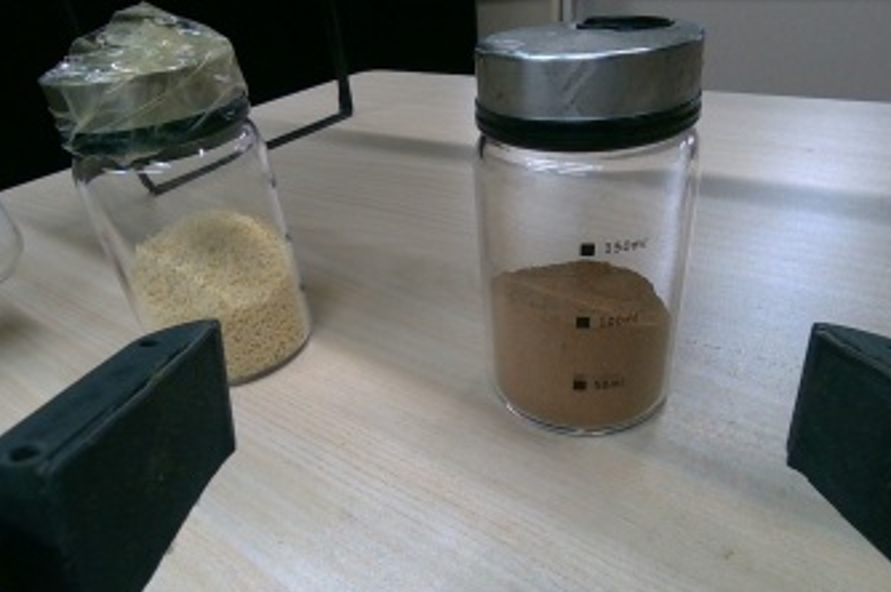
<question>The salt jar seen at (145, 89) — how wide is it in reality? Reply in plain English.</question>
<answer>2.2 inches or so.</answer>
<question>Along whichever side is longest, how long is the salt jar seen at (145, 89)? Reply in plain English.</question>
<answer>Probably 4.8 inches.</answer>
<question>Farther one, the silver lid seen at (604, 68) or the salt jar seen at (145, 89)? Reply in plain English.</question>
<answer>The farther one is the salt jar.</answer>
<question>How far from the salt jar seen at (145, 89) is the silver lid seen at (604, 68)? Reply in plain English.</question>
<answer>It comes to 4.8 inches.</answer>
